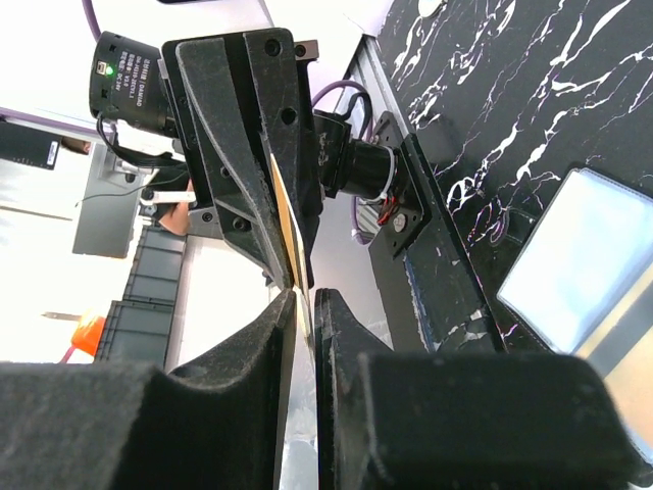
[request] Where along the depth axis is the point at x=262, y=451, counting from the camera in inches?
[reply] In this image, the depth of the point at x=262, y=451 is roughly 3.0 inches.
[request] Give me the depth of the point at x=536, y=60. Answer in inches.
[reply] From the viewpoint of this photo, the point at x=536, y=60 is 11.6 inches away.
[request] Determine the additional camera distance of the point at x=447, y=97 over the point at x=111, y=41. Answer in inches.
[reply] Measured from the camera, the point at x=447, y=97 sits behind the point at x=111, y=41 by 6.1 inches.
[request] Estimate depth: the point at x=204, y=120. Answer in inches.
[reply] The camera depth at the point at x=204, y=120 is 7.1 inches.
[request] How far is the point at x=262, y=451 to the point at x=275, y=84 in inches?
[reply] As the crow flies, the point at x=262, y=451 to the point at x=275, y=84 is 6.2 inches.
